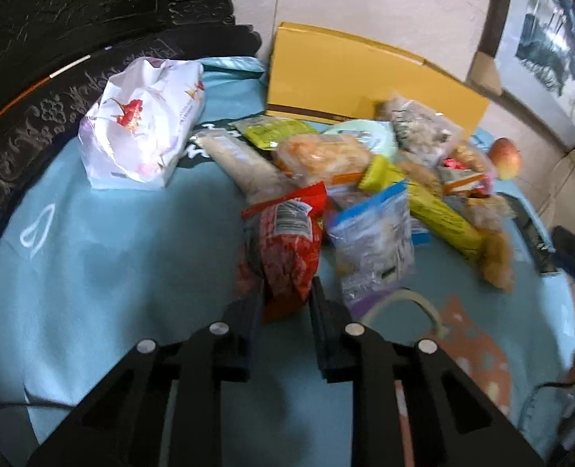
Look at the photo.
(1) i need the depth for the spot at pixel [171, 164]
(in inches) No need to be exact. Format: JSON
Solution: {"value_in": 7}
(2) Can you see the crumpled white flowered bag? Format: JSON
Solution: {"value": true}
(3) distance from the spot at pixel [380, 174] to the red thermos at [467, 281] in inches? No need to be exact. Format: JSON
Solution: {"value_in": null}
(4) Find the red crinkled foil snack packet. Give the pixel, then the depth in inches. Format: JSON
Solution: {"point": [289, 243], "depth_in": 5}
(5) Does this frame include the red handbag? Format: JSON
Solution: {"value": false}
